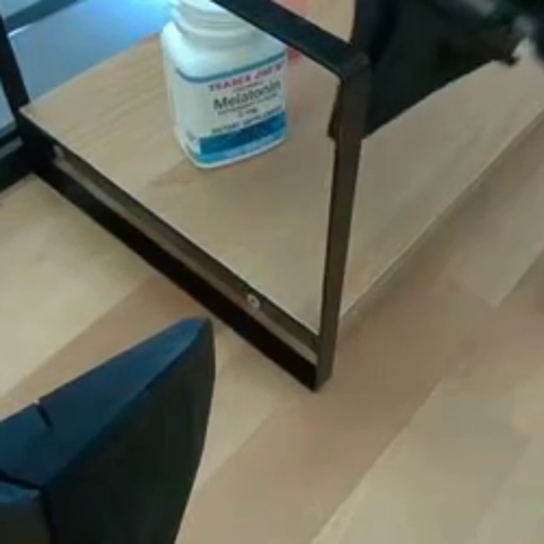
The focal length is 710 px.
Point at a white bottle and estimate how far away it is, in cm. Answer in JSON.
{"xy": [229, 70], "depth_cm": 30.0}
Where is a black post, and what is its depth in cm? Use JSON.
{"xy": [342, 168], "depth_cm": 20.7}
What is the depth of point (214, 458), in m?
0.295
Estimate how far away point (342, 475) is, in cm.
29.4
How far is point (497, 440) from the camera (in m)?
0.309
